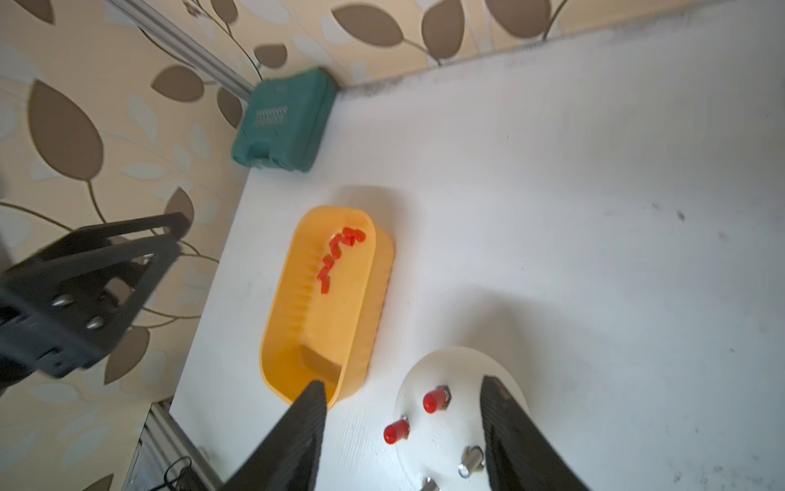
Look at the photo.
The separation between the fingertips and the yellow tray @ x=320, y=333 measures 0.372 m.
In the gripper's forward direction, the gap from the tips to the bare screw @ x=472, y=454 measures 0.045 m.
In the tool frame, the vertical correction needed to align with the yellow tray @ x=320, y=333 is 0.229 m down.
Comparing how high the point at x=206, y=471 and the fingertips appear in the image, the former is lower.
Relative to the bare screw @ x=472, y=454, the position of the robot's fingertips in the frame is higher.
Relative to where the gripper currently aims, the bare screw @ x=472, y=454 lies 0.050 m right and 0.119 m down.
